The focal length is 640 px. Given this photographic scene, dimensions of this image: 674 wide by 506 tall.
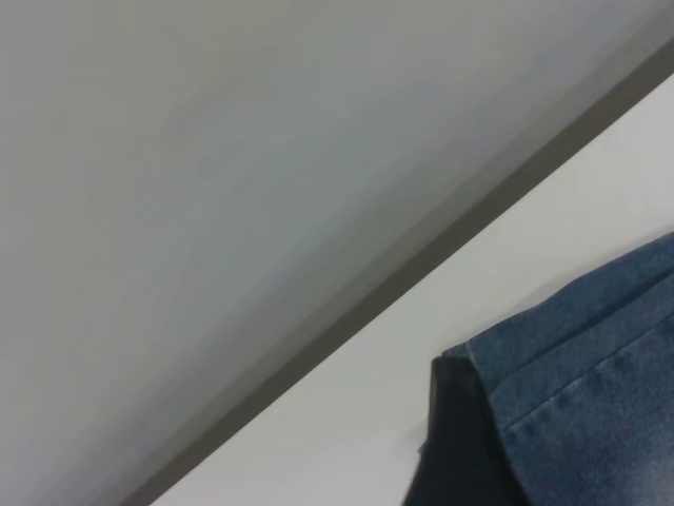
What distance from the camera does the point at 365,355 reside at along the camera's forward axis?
17.27 inches

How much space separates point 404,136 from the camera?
464mm

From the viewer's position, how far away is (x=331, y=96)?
41.3 cm

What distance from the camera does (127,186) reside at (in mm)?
381

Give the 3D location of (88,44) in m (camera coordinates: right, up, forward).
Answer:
(-0.129, 0.110, 0.330)

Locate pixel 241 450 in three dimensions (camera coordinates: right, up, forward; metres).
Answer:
(-0.071, -0.132, 0.452)

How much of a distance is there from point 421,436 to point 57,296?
0.246 meters

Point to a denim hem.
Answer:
(600,380)

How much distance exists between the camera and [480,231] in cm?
44.6

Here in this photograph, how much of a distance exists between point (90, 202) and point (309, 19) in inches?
6.53

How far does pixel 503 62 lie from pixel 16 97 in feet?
1.035

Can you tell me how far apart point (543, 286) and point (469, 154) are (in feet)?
0.403

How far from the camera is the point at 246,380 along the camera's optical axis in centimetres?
48.7

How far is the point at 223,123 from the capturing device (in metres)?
0.385

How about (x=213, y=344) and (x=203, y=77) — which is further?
(x=213, y=344)

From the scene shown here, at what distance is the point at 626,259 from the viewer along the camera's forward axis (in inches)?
15.48
